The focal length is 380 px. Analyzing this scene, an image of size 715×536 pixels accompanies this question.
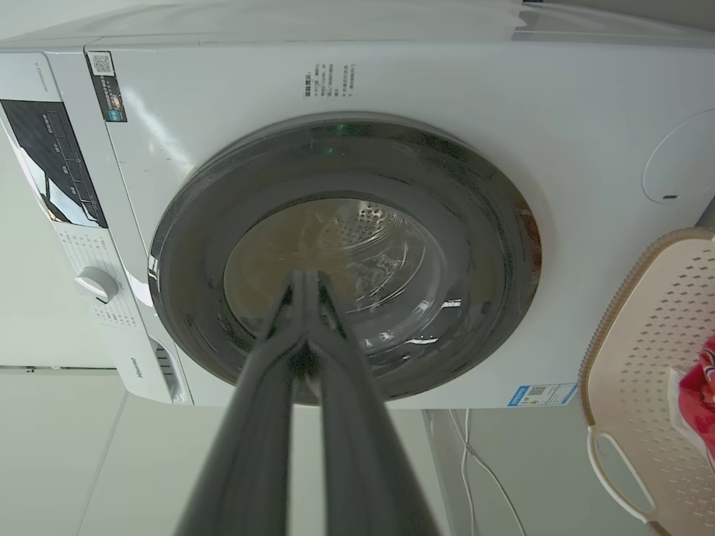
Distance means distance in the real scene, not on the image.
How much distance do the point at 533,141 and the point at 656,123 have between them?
5.13 inches

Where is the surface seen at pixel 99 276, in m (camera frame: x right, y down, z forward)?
(-0.354, 0.012, 0.482)

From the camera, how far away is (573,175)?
0.47 m

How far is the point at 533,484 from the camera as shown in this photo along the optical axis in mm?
969

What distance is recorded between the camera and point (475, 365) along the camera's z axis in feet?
2.02

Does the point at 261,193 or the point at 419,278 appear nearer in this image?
the point at 261,193

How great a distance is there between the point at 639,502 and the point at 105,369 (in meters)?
1.60

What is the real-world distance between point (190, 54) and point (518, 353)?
0.63 meters

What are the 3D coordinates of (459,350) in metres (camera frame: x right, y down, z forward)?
(0.147, 0.122, 0.600)

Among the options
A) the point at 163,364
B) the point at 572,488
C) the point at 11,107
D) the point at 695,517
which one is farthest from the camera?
the point at 572,488

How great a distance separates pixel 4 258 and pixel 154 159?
1.13m

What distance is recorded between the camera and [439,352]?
23.86 inches

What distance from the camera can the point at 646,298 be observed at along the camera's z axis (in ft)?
1.64

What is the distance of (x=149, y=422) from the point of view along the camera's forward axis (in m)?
1.23

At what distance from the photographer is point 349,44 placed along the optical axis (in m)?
0.34

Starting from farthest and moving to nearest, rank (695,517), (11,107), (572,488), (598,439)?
(572,488)
(598,439)
(695,517)
(11,107)

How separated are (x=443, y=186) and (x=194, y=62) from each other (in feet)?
0.89

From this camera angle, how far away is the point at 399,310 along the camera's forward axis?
62.8 centimetres

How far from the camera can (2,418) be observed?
1155 millimetres

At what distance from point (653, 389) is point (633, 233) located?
0.21 meters

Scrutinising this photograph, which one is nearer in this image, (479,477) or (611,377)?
(611,377)

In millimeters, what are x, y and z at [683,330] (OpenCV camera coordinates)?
(403, 77, 528)

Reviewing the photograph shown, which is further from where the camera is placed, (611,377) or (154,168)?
(611,377)
